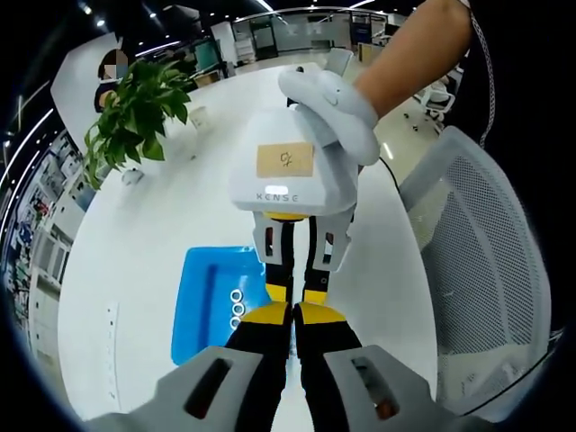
Which has more distance from the camera: the spot at column 326, row 275 or the spot at column 192, row 165? -> the spot at column 192, row 165
So how far away from us is the spot at column 397, row 178 in this picture? -> 4.2 ft
Now determine: the spot at column 272, row 64 or the spot at column 416, row 121, which is farther from the camera? -> the spot at column 272, row 64
which one closer to camera, the spot at column 254, row 60 or the spot at column 382, row 309? -> the spot at column 382, row 309
Distance between the spot at column 272, row 64 and the spot at column 382, row 309 please -> 17.3 ft
What's the straight distance from the spot at column 254, row 60 over to the spot at column 192, row 165? -> 20.6 ft
